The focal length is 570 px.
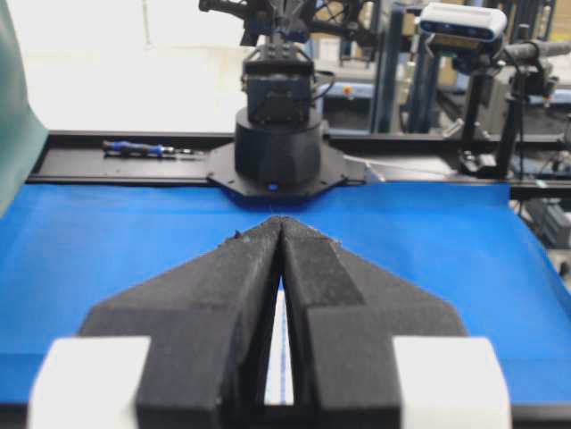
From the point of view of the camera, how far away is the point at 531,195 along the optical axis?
837 mm

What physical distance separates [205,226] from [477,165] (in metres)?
0.44

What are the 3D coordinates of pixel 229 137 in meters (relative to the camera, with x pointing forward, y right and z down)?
(0.920, -0.074, -0.120)

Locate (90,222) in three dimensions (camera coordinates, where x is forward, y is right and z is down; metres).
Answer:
(0.731, -0.238, 0.014)

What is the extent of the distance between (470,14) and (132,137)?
537mm

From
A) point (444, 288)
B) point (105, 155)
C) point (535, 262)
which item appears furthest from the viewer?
point (105, 155)

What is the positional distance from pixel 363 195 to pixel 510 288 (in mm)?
710

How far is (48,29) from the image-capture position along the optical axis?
2.91 meters

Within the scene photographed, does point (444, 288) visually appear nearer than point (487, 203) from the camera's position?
Yes

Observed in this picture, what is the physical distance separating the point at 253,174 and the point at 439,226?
0.26m

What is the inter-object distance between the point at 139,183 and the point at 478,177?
1.675 ft

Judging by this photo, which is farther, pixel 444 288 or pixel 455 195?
pixel 455 195

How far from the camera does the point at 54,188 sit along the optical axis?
806 mm

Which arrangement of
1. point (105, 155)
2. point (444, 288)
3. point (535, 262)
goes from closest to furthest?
1. point (444, 288)
2. point (535, 262)
3. point (105, 155)

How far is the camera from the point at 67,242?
27.14 inches

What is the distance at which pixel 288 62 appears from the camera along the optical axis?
2.413 ft

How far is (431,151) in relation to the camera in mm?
957

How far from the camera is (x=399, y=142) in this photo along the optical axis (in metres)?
0.95

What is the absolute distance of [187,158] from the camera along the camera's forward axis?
895 millimetres

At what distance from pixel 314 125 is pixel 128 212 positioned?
0.28 meters

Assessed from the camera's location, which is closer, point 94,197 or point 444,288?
point 444,288

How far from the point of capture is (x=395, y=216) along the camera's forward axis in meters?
0.77

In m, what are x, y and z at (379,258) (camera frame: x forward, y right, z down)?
(0.683, 0.126, 0.057)
